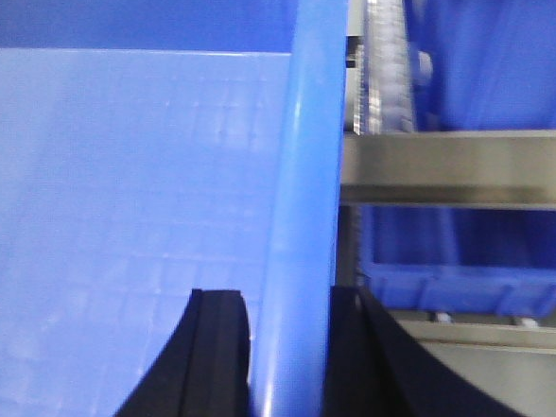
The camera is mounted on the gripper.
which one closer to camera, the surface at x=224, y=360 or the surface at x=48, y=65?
surface at x=224, y=360

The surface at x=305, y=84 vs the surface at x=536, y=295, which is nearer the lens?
surface at x=305, y=84

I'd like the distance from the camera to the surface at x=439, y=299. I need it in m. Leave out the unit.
0.875

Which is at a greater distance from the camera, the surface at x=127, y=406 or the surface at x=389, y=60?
surface at x=389, y=60

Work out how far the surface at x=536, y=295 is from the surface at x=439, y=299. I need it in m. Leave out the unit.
0.171

